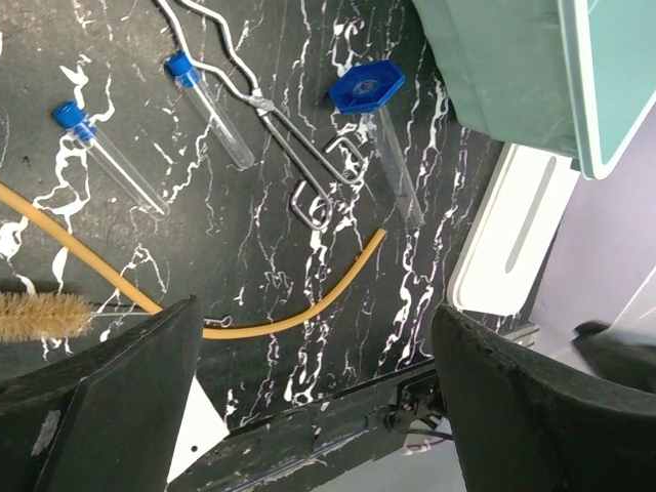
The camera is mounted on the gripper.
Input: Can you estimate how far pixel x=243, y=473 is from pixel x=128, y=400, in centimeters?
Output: 37.9
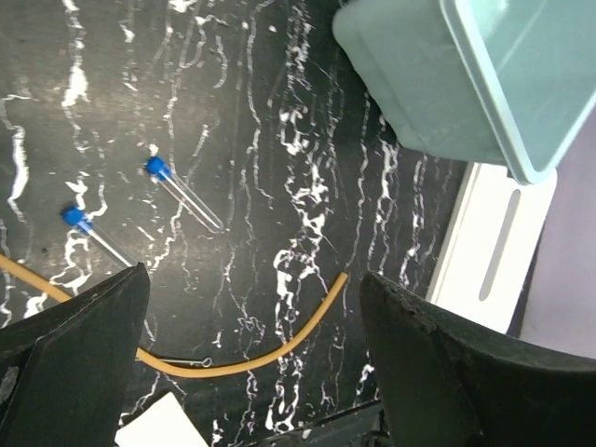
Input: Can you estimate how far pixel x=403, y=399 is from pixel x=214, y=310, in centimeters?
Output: 28.0
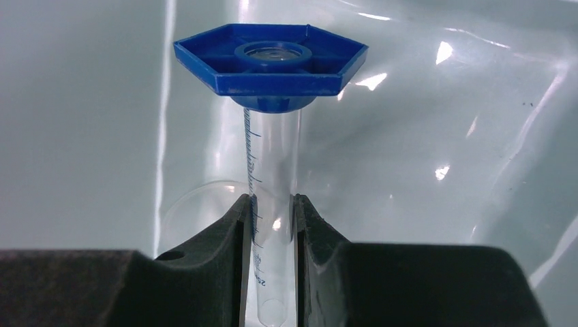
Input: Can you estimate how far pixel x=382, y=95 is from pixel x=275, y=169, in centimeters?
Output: 7.3
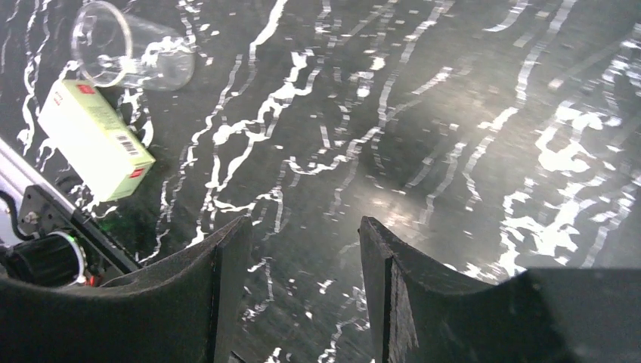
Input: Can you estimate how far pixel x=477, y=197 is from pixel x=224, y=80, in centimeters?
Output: 22.4
